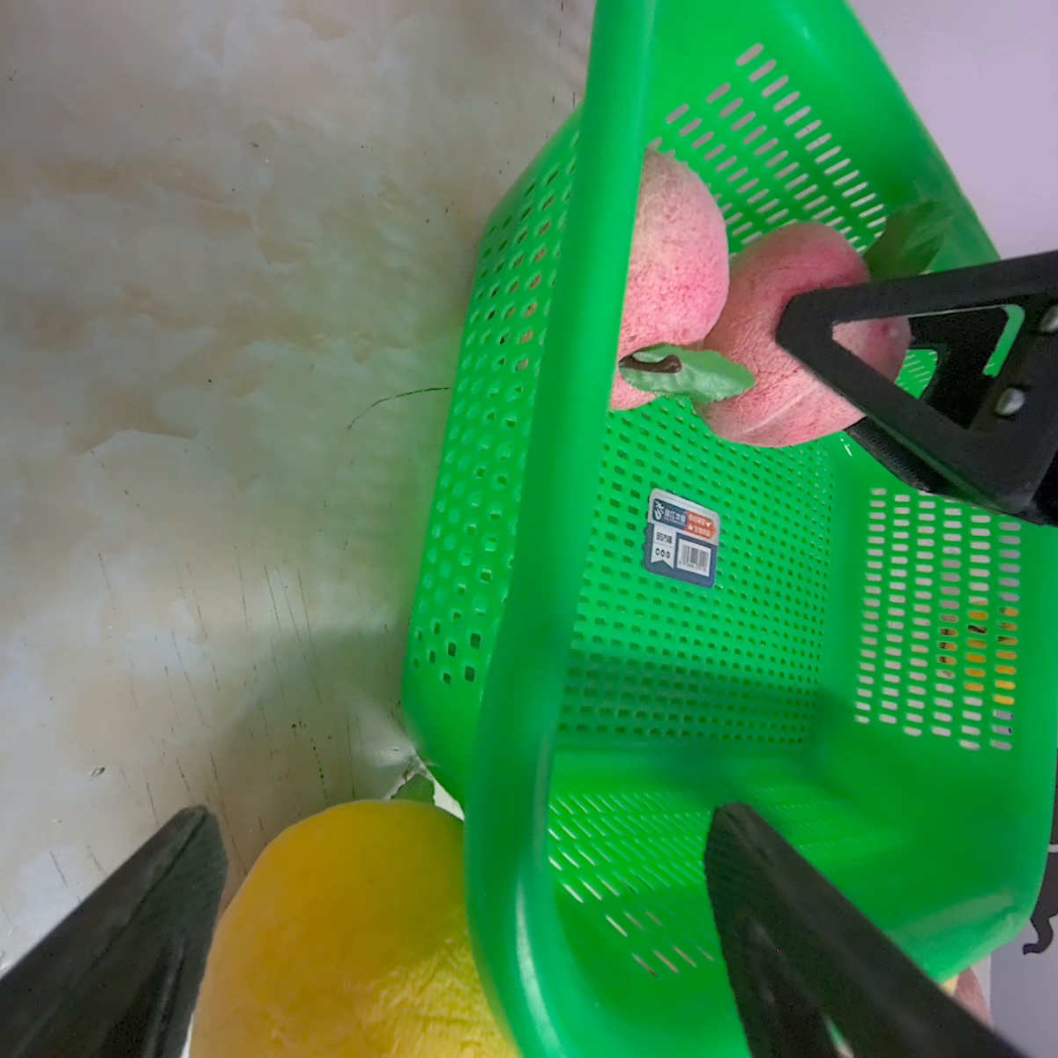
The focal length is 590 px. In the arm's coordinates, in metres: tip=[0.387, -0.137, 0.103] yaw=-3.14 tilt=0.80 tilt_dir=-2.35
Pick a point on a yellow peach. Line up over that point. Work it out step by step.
Yellow peach: pixel (346, 934)
Going straight down, the gripper lands at: (442, 836)
Error right in the picture ≈ -0.003 m
Error up in the picture ≈ -0.028 m
Picture right, in the arm's axes = (cos(yaw), sin(yaw)) = (cos(-3.14), sin(-3.14)) = (-1.000, -0.002)
Picture up, in the arm's axes = (-sin(yaw), cos(yaw)) = (0.002, -1.000)
Move = error right * picture right + error up * picture up = -0.003 * (-1.000, -0.002) + (-0.028) * (0.002, -1.000) = (0.003, 0.028) m
Target = tip + move = (0.387, -0.137) + (0.003, 0.028) = (0.390, -0.109) m
Distance to move = sqrt(0.003^2 + 0.028^2) = 0.028 m
Already lined up (within 0.02 m)? 0.028 >= 0.02, so no
